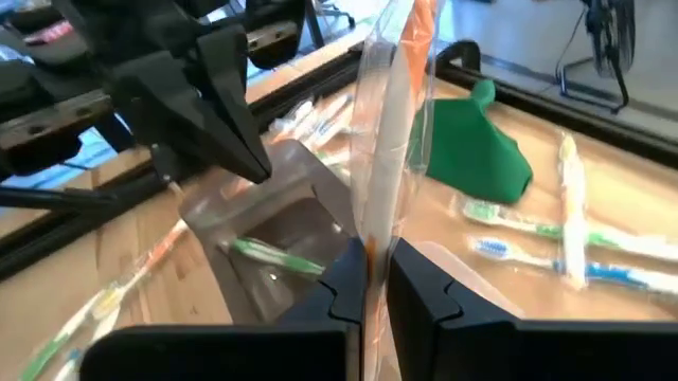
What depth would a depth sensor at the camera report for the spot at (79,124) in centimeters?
17.3 centimeters
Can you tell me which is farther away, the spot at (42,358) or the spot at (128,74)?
the spot at (42,358)
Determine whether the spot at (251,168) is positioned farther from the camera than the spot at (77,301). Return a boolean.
false
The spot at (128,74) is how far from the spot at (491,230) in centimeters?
30.1 centimeters
